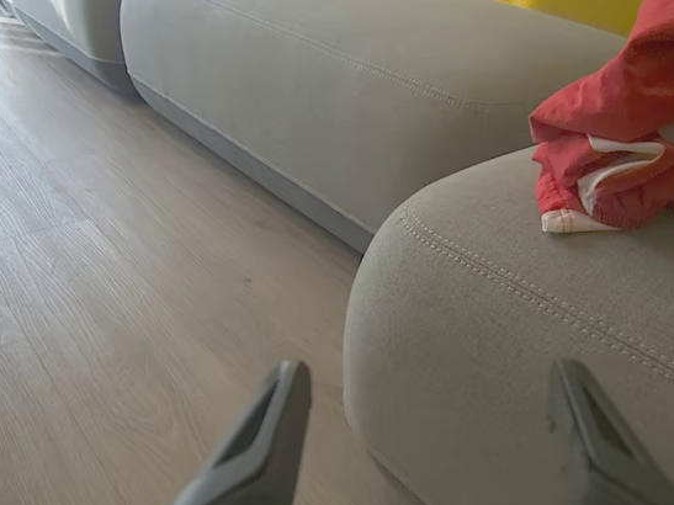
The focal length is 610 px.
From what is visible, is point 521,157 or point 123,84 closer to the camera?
point 521,157

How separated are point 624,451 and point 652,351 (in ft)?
0.92

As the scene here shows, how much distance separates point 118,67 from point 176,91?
404mm

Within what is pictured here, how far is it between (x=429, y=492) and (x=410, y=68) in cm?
54.7

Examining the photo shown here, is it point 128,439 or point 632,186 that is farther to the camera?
point 128,439

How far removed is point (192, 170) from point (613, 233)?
1.11 m

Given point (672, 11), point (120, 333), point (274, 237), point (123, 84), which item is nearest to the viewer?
point (672, 11)

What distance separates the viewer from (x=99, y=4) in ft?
5.30

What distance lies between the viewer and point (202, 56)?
1221 millimetres

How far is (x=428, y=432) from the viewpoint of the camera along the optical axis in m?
0.46

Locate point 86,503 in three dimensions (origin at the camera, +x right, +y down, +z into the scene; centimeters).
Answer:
(-25.8, 26.1, 65.0)

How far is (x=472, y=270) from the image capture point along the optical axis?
0.41 m

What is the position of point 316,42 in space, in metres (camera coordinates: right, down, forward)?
(-0.028, -0.312, 0.945)

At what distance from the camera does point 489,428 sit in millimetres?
401

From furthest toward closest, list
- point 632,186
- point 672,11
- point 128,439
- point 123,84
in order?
point 123,84 → point 128,439 → point 632,186 → point 672,11

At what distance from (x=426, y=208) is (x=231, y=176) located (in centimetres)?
93.5

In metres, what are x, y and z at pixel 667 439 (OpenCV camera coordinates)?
(0.180, 0.102, 0.299)

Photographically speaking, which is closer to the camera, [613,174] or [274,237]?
[613,174]

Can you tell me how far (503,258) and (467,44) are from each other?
1.752 feet

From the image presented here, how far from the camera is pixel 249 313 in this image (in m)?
0.93

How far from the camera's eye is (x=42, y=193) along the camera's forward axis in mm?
1278

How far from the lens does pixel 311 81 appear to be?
941 millimetres

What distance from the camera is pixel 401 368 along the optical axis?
0.47m
